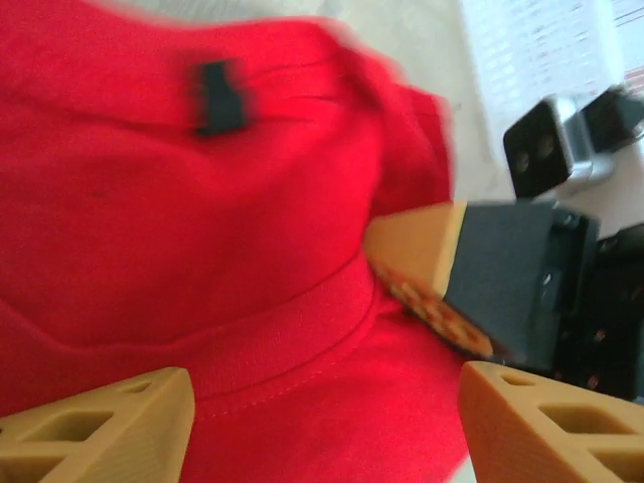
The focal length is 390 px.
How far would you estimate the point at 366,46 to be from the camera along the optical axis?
0.235 metres

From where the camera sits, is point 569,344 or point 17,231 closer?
point 17,231

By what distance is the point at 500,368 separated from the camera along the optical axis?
8.5 cm

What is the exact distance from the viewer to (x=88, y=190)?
99 millimetres

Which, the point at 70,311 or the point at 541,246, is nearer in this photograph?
the point at 70,311

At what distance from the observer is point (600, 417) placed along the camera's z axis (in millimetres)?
68

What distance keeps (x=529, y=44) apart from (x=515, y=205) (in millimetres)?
446

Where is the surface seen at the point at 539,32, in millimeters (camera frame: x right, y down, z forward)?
(275, -255, 480)

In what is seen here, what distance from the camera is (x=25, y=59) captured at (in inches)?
3.70

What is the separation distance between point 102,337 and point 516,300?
130 millimetres

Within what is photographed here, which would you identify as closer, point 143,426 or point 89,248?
point 143,426

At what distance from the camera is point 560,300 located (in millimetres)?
143

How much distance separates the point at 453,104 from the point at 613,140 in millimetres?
188

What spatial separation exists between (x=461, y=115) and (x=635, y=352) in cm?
27.4

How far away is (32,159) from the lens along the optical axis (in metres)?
0.093

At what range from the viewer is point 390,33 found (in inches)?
10.34

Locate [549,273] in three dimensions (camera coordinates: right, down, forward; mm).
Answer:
(86, 13, 144)

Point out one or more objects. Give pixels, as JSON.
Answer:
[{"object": "t-shirt", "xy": [202, 232]}, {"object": "black tag", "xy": [219, 96]}]
